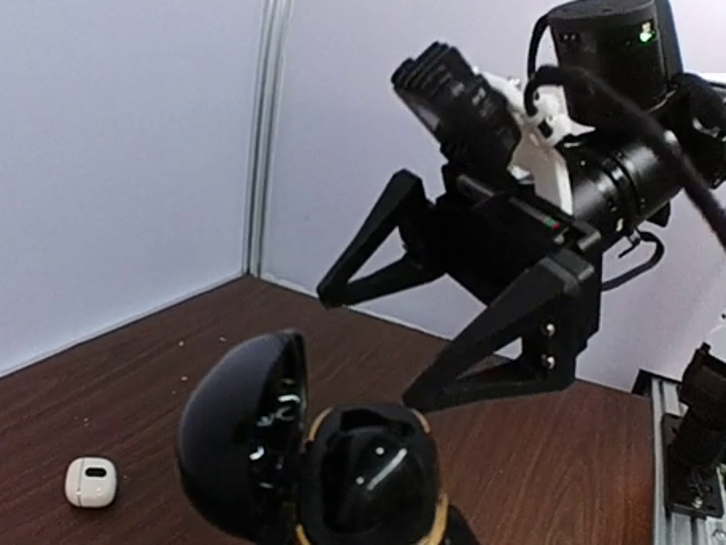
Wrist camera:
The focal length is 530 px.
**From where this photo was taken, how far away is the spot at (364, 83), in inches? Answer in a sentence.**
The spot at (364, 83) lies at roughly 32.6 in from the camera.

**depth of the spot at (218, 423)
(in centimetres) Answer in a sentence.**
The spot at (218, 423) is at a depth of 7.8 cm.

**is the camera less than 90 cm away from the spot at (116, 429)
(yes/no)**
Yes.

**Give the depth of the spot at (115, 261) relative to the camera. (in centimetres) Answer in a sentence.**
From the lens, the spot at (115, 261) is about 70.0 cm away.

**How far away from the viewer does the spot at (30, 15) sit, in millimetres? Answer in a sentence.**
The spot at (30, 15) is at a depth of 477 mm.

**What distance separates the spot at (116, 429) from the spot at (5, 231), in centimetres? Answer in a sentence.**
The vector from the spot at (116, 429) to the spot at (5, 231) has a length of 26.7 cm.

